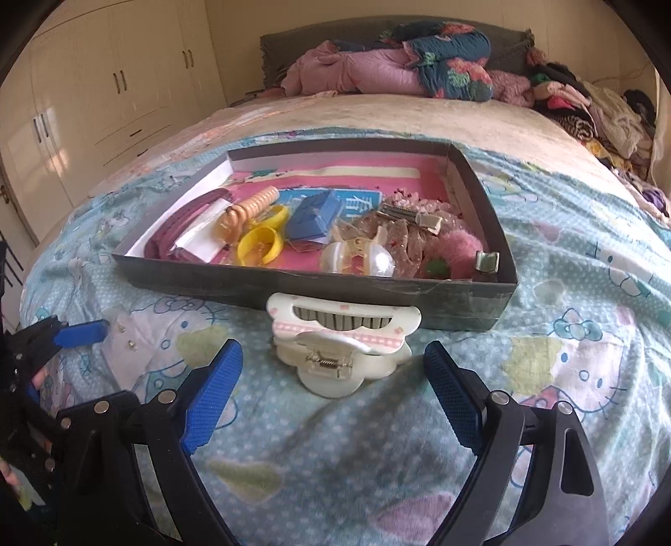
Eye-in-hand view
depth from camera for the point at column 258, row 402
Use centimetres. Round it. Looks like 11 centimetres.
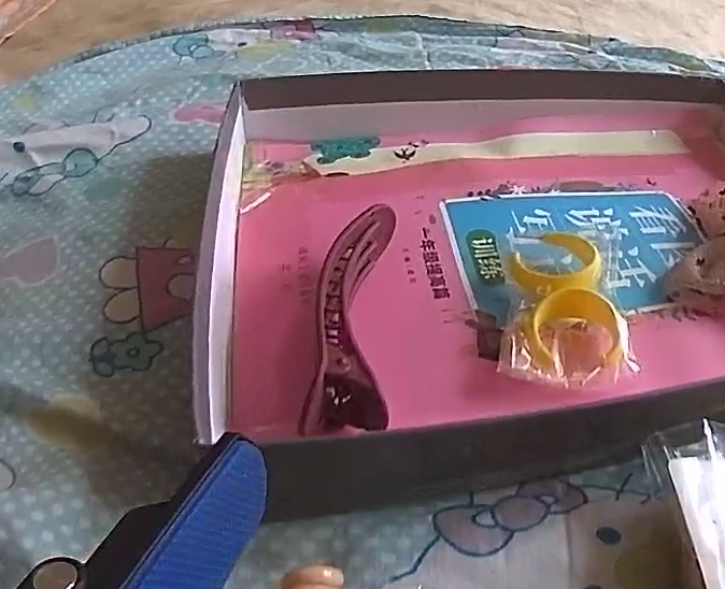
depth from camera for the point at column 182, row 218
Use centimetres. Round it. Looks like 30 centimetres.
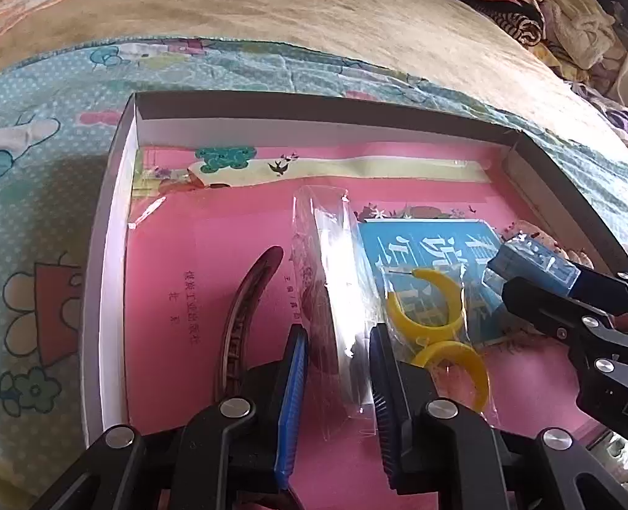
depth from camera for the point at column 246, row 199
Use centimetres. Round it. Looks like 20 centimetres.
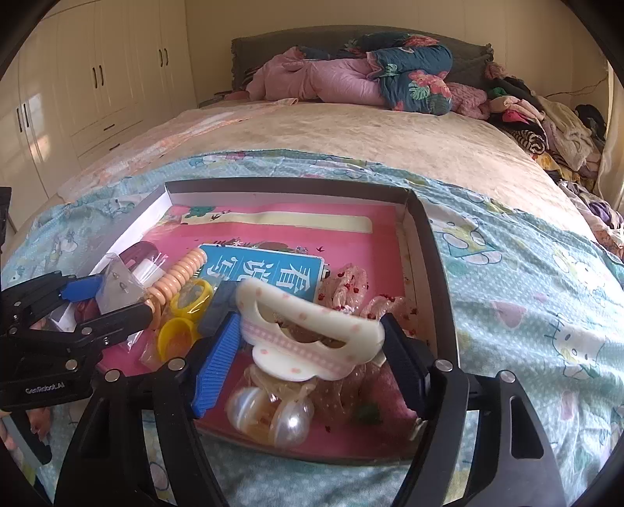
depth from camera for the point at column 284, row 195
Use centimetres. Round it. Looks like 25 centimetres.
